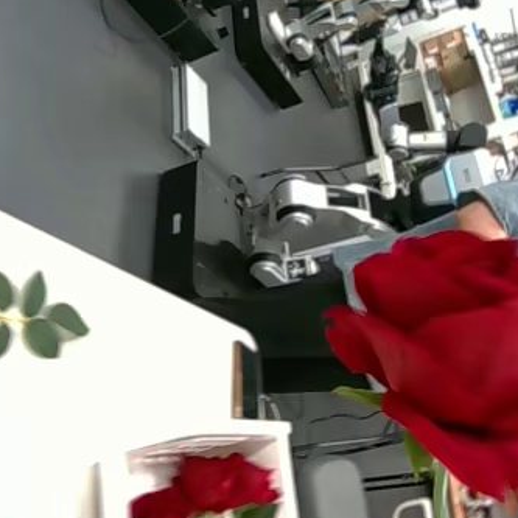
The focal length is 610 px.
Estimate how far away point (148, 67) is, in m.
2.660
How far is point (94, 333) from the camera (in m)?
0.703
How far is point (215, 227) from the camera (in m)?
2.409
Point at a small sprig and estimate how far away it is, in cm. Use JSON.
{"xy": [44, 330], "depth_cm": 62.5}
